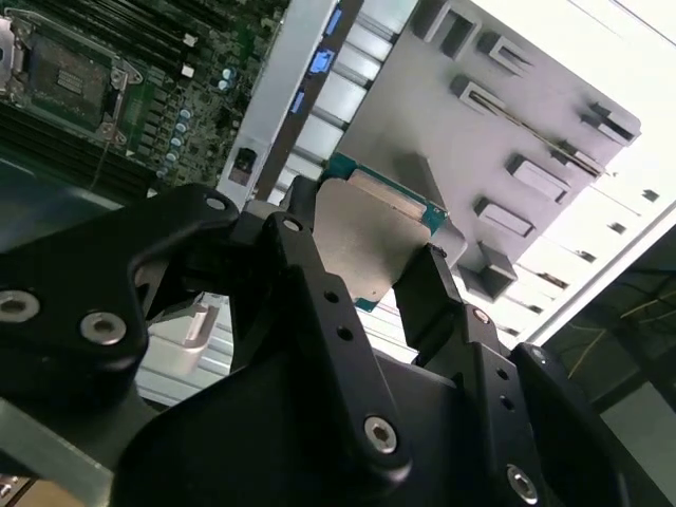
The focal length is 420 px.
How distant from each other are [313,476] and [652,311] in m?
1.851

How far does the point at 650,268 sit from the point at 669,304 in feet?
0.815

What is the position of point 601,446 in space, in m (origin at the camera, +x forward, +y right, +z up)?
(0.087, 0.056, -0.041)

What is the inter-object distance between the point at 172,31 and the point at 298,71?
0.185m

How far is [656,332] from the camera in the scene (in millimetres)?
1554

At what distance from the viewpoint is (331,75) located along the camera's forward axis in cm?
34.1

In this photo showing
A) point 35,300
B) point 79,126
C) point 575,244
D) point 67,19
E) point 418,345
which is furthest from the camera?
point 575,244

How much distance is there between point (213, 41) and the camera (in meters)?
0.314

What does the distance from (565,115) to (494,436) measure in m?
0.354

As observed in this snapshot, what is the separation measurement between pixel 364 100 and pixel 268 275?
0.284m

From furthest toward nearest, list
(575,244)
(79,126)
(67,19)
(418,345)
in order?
1. (575,244)
2. (79,126)
3. (67,19)
4. (418,345)

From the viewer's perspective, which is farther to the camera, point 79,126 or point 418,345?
point 79,126

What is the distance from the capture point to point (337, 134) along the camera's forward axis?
1.209 feet

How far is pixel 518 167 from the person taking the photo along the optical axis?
1.184 ft

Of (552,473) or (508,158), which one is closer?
(552,473)

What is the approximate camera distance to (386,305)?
0.472 m

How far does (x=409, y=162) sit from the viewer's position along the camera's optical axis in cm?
37.4

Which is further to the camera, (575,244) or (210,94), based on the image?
(575,244)

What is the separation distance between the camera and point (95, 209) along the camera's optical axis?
1.224ft

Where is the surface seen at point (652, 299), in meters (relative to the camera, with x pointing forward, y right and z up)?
(1.468, 1.122, -0.171)

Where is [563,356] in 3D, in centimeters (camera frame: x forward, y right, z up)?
(164.6, 90.1, -41.8)

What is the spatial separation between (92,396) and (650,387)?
83.14 inches

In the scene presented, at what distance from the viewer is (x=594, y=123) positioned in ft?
1.099
